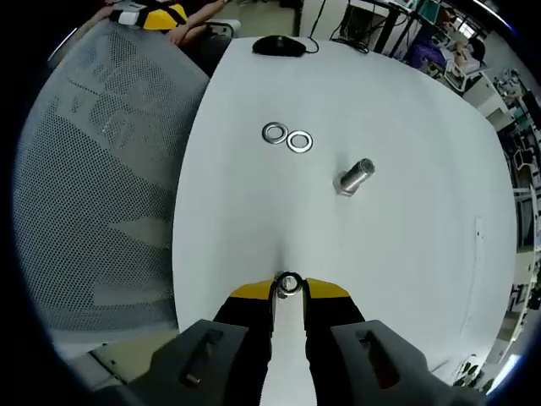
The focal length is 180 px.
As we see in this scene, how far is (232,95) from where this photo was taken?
253 mm

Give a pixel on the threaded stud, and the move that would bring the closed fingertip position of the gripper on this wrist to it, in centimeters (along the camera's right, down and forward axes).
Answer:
[353,177], offset (6.3, -8.1, 4.9)

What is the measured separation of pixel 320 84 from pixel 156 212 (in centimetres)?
34.3

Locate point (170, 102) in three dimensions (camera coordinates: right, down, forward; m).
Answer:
(-0.190, -0.166, 0.221)

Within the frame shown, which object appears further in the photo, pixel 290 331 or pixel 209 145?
pixel 209 145

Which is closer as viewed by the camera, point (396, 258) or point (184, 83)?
point (396, 258)

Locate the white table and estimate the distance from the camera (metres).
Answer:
(406, 254), 0.204 metres

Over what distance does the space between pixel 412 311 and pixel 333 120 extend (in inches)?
12.92

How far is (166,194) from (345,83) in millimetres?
364

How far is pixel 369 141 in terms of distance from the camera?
239 mm

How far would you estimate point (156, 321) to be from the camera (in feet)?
0.55

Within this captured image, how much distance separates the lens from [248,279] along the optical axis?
196 mm

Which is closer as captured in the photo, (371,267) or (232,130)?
(371,267)

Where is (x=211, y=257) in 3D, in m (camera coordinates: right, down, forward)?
(-0.088, 0.069, 0.200)

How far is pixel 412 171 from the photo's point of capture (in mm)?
231

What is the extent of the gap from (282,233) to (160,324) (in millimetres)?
238

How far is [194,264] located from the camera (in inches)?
7.75

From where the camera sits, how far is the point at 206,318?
18.1 cm

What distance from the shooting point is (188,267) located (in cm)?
19.6
